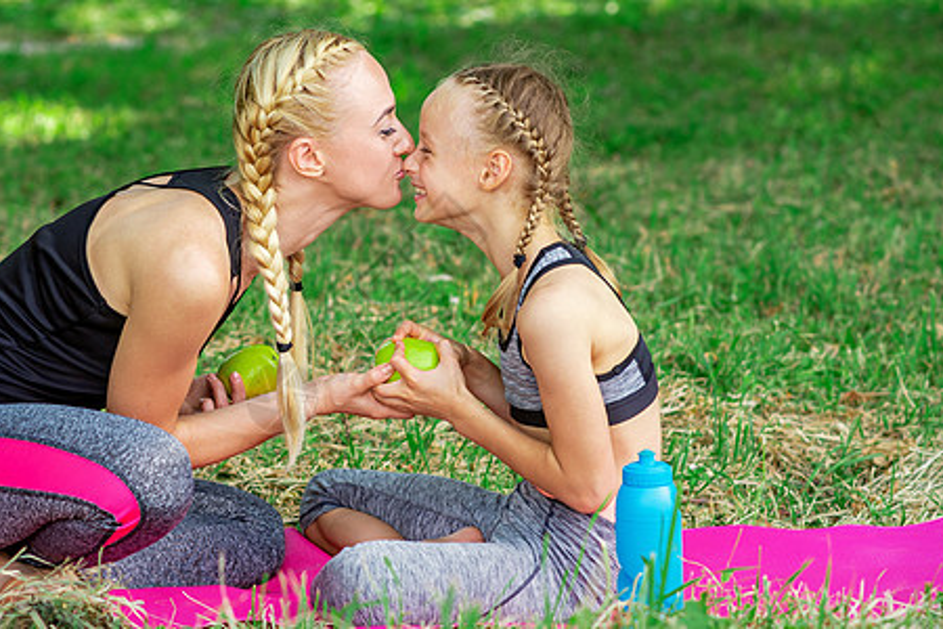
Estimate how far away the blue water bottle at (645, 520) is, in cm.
288.1
